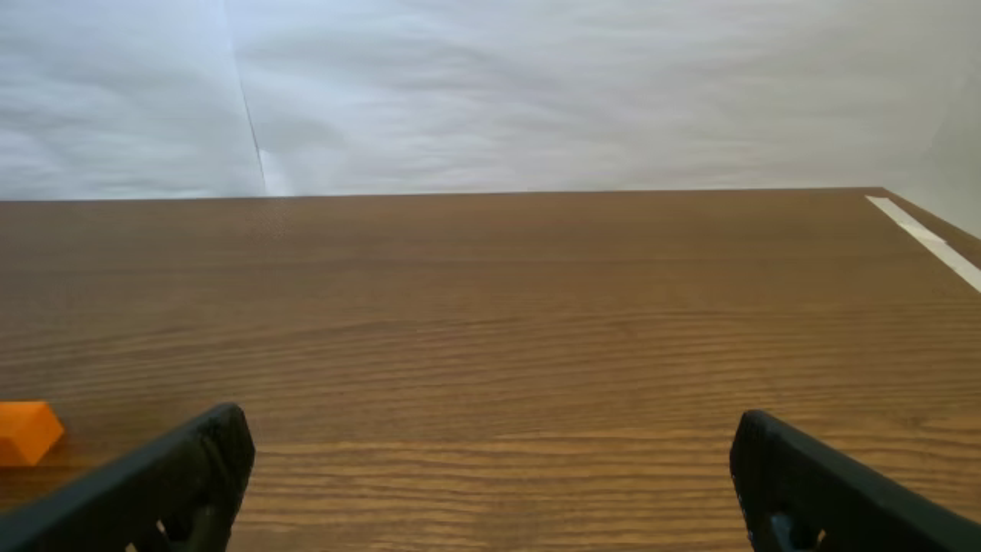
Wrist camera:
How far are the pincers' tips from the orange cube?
13.2 inches
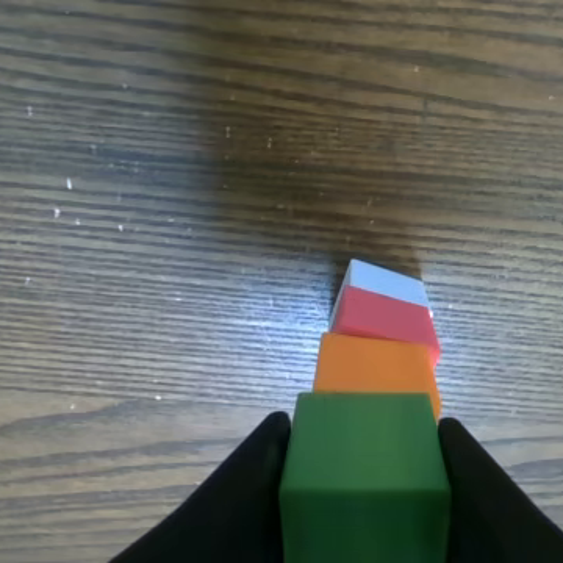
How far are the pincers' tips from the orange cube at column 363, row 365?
0.8 inches
